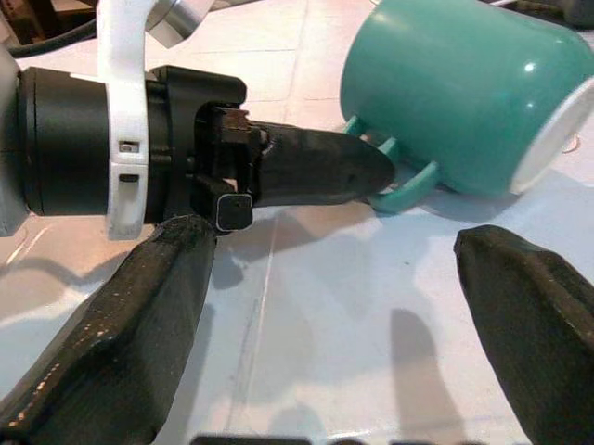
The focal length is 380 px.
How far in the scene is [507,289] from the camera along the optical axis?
77 millimetres

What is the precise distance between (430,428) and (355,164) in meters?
0.098

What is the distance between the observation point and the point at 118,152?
10.8cm

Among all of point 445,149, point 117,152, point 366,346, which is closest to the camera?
point 117,152

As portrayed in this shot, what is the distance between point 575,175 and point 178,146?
20.9 cm

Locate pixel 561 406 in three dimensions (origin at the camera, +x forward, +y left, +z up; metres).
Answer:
(0.063, -0.045, -0.032)

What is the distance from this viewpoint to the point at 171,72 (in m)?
0.117

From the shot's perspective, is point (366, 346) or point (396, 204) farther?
point (396, 204)

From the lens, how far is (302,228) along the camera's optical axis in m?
0.173

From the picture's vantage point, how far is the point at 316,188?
14.6 cm

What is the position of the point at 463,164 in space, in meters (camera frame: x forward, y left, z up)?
(0.160, -0.073, 0.024)

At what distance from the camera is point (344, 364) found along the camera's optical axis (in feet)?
0.415

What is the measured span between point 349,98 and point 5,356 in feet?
0.586

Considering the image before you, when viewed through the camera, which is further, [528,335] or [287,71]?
[287,71]

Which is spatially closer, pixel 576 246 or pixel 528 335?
pixel 528 335

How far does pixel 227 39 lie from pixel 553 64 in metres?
0.298

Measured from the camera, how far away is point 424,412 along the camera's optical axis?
116 mm

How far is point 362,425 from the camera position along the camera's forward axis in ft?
0.371

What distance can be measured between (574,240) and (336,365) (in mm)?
127

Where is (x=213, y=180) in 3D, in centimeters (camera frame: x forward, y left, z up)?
(12.1, 2.7, 1.3)

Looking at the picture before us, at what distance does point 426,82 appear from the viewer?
15.4 cm

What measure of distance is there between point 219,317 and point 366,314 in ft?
0.182

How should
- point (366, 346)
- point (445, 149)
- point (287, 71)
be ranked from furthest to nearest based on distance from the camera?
point (287, 71), point (445, 149), point (366, 346)
